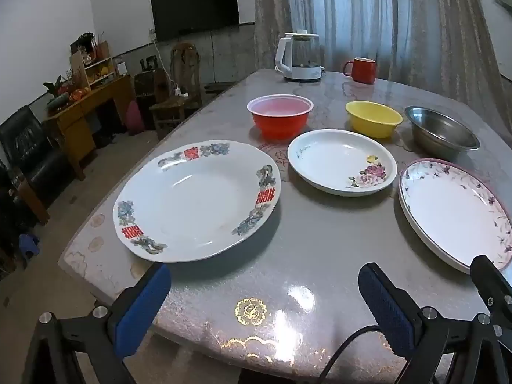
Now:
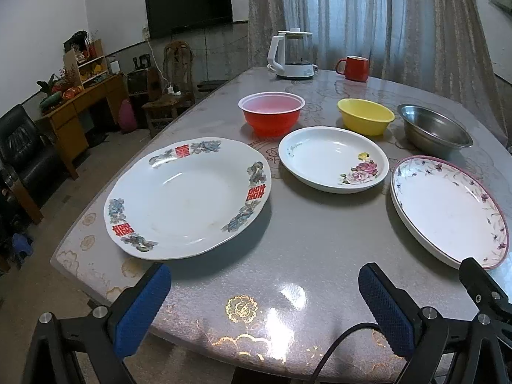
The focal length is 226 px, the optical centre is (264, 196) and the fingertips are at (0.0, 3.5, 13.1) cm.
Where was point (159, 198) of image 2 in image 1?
[168, 200]
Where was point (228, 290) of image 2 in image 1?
[237, 293]
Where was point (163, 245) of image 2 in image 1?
[173, 247]
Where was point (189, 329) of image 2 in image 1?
[198, 331]
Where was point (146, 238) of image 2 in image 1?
[155, 241]
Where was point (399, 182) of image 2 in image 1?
[407, 185]
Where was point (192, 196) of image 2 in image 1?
[201, 198]
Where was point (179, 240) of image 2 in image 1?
[188, 242]
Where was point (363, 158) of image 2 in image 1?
[372, 161]
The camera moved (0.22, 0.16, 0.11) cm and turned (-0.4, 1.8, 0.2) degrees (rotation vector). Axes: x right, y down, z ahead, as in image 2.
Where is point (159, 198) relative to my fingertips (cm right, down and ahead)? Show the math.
Same point in image 1: (168, 200)
Lens distortion: small
Corrected for the turn = (168, 200) rotated by (0.4, -1.8, -0.2) degrees = (160, 199)
Parallax in x = 160 - 159 = 1 px, too small to triangulate
Depth by eye ~ 25.9 cm
Right of the camera ~ -13.0 cm
Down from the camera ~ 0.3 cm
From the fingertips = (right, down, depth) - fingertips = (-13.0, 0.3, 25.9) - (0.0, 3.5, 13.1) = (-13.0, -3.2, 12.8) cm
Between the fingers? no
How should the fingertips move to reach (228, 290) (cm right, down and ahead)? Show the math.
Same point in image 1: (237, 293)
Lens distortion: small
Corrected for the turn = (237, 293) rotated by (0.4, -1.8, -0.2) degrees = (230, 292)
Parallax in x = 230 - 228 = 2 px, too small to triangulate
Depth by eye ~ 18.6 cm
Right of the camera ~ -3.2 cm
Down from the camera ~ 8.4 cm
From the fingertips = (right, down, depth) - fingertips = (-3.2, 8.4, 18.6) - (0.0, 3.5, 13.1) = (-3.2, 4.9, 5.5) cm
Between the fingers? no
